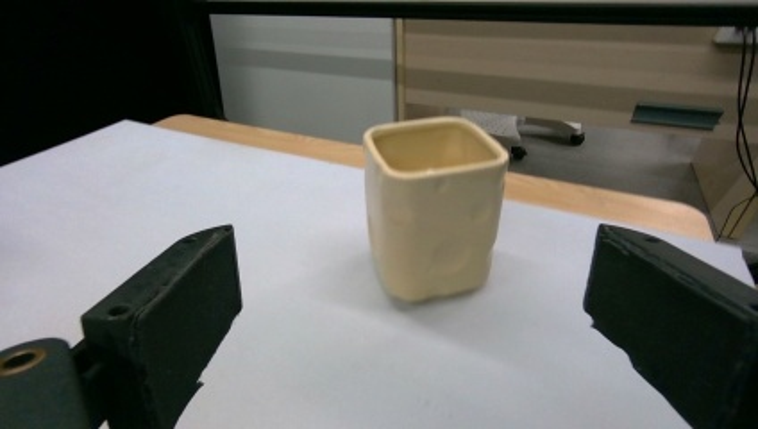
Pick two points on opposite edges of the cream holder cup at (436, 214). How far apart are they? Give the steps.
Real size ≈ 12.9 cm
Edges: (436, 118), (436, 295)
Apparent size = 295 - 118 = 177 px
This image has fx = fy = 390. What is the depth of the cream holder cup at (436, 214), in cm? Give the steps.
Depth = focal length * real size / apparent size = 390 * 12.9 / 177 = 28.4 cm
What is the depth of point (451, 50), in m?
1.356
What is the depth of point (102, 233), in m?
0.378
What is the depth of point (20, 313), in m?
0.295
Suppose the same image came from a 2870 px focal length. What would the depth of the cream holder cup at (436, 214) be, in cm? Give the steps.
Depth = focal length * real size / apparent size = 2870 * 12.9 / 177 = 209.2 cm
